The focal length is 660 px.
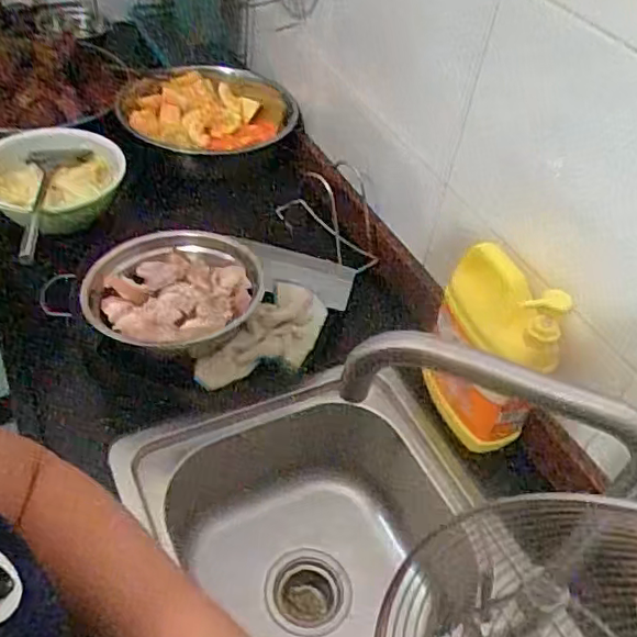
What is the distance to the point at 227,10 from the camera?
1205 mm

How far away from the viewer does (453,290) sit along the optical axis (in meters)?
0.723

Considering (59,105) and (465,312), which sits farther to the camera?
(59,105)

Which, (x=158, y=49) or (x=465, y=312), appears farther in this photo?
(x=158, y=49)

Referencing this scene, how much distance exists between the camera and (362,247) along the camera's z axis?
1.036m

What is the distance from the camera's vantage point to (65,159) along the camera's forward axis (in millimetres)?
1048

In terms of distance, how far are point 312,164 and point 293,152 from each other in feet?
0.140

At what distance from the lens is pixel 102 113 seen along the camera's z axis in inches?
45.75

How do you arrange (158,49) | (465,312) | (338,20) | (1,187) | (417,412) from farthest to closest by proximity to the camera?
(158,49)
(338,20)
(1,187)
(417,412)
(465,312)

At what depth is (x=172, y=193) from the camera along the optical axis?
3.686ft

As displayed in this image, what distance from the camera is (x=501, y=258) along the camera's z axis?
2.208 feet

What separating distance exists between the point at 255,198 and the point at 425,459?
0.500 meters

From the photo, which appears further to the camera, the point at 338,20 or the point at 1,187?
the point at 338,20

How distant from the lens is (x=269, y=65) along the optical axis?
1.227 m

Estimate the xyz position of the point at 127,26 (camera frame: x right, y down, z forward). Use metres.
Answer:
(-0.423, -0.648, 1.476)

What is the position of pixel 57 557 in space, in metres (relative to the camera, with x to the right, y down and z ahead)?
(-0.133, 0.121, 0.338)

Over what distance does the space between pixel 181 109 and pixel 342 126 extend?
28.5 centimetres

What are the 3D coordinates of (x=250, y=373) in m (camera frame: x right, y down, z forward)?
(-0.082, 0.068, 0.808)

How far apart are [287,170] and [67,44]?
21.36 inches

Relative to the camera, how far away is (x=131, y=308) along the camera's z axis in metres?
0.792

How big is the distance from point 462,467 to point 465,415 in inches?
4.26

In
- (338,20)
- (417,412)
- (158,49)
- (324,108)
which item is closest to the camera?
(417,412)

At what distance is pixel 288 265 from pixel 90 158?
0.369 metres
